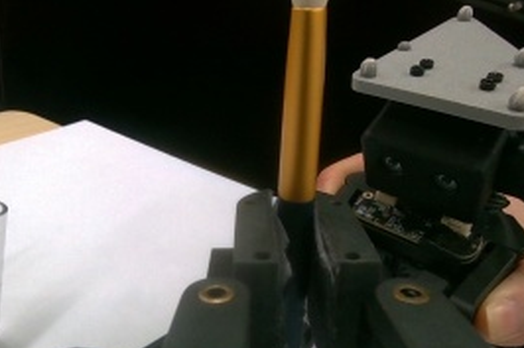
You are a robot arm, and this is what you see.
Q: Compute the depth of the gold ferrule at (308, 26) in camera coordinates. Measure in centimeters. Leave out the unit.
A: 8.3
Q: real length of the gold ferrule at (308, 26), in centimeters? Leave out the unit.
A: 3.9
